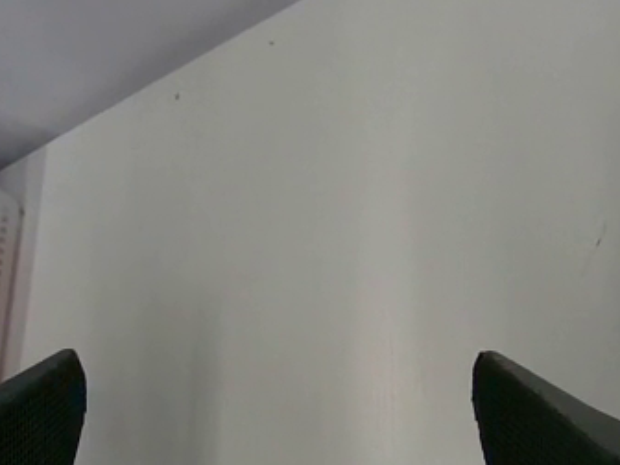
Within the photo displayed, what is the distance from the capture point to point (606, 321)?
303 millimetres

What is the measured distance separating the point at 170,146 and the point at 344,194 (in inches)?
7.51

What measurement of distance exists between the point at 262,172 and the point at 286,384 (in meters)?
0.144

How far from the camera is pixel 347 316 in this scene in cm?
39.6

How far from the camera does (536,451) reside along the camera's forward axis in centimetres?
11.4

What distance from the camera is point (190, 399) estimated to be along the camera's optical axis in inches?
18.35

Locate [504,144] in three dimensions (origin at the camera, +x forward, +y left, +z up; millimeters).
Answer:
(361, -95, 43)

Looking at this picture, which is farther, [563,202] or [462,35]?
[462,35]

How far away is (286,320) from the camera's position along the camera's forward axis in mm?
426

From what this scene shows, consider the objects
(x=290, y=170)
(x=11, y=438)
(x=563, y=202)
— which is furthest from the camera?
(x=290, y=170)

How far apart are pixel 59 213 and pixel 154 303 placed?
0.619 feet

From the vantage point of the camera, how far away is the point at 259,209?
0.470 metres

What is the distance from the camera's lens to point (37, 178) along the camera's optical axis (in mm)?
701

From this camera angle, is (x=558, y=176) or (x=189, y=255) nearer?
(x=558, y=176)

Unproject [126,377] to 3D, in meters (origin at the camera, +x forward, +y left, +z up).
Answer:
(0.521, 0.135, -0.106)

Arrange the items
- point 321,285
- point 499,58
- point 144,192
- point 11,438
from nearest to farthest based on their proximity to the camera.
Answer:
point 11,438
point 499,58
point 321,285
point 144,192

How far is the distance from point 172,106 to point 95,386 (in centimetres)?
22.6

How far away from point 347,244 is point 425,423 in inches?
4.41

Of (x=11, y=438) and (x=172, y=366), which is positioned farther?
(x=172, y=366)

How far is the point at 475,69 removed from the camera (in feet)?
1.262

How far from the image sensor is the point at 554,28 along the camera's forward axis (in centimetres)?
36.0

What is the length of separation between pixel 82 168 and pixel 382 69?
12.98 inches

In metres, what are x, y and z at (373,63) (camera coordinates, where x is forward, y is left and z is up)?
(0.435, -0.037, 0.099)
